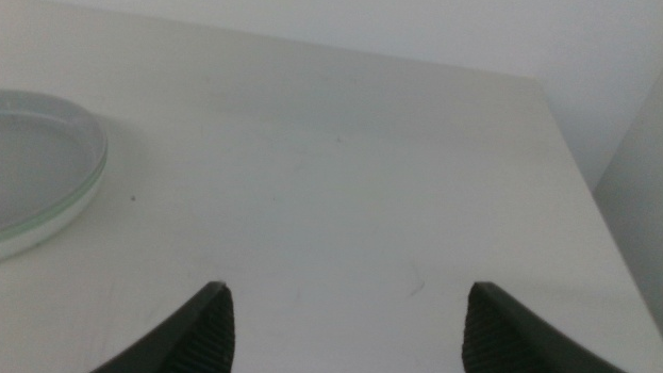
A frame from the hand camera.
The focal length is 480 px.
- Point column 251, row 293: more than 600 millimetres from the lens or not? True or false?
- False
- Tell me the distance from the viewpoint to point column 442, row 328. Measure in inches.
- The depth is 11.1 inches.
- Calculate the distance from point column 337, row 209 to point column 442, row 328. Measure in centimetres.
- Looks like 11.4 centimetres.
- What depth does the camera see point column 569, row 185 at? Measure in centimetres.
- The depth is 42.3 centimetres.
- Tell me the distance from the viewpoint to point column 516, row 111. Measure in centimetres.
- The depth is 52.8 centimetres.
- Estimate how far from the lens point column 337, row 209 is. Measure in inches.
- The depth is 14.0 inches.
